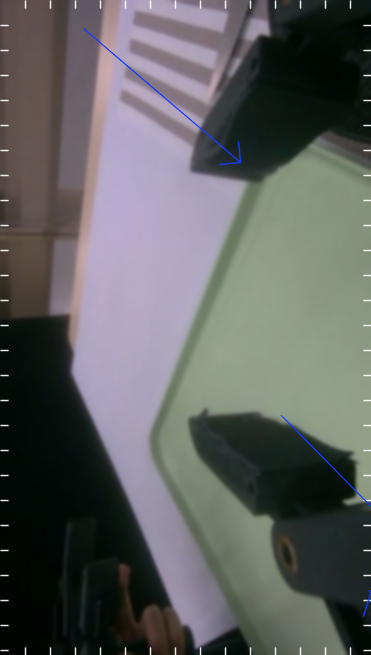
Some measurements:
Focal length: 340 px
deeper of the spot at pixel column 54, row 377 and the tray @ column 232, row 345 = spot at pixel column 54, row 377
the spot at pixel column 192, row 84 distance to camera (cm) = 28.2
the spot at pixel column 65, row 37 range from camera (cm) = 112.1
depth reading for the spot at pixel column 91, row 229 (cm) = 50.1
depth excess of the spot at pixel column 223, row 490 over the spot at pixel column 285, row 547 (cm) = 26.1
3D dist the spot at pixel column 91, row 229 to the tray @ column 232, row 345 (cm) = 32.4
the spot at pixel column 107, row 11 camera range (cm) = 39.1
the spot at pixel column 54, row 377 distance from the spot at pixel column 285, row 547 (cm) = 121.7
